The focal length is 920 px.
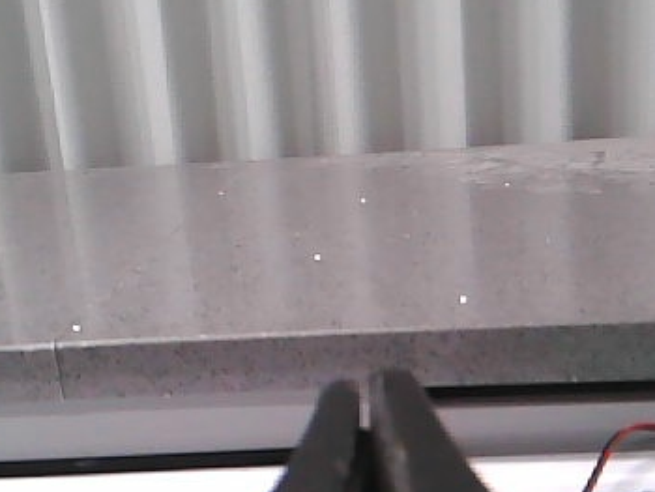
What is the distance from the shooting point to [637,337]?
0.554 meters

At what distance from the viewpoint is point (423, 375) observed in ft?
1.890

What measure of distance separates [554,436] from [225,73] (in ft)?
2.052

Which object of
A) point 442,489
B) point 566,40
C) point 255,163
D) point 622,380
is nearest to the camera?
point 442,489

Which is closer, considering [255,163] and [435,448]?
[435,448]

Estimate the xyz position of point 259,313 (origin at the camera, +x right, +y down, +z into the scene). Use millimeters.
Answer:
(-45, 45, 618)

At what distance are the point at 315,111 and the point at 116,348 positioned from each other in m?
0.542

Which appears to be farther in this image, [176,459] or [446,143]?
[446,143]

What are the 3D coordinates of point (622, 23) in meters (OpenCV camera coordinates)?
(0.329, -0.249, 1.010)

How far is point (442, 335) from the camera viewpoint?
567 millimetres

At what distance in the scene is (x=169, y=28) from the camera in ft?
3.443

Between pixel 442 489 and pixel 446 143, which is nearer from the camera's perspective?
pixel 442 489

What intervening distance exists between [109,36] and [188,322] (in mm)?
562

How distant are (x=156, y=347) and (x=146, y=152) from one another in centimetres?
55.6

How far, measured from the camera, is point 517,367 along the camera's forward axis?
568 millimetres

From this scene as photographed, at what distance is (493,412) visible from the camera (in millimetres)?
602

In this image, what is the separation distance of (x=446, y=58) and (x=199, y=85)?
289 millimetres

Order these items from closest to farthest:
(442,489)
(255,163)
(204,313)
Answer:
(442,489) < (204,313) < (255,163)

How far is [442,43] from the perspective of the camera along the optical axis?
39.95 inches

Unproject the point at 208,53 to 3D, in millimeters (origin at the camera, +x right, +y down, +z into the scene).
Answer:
(-138, -223, 1062)

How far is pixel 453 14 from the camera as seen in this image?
3.293 feet

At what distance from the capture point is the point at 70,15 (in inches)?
41.64

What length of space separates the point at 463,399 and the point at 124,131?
2.108 feet
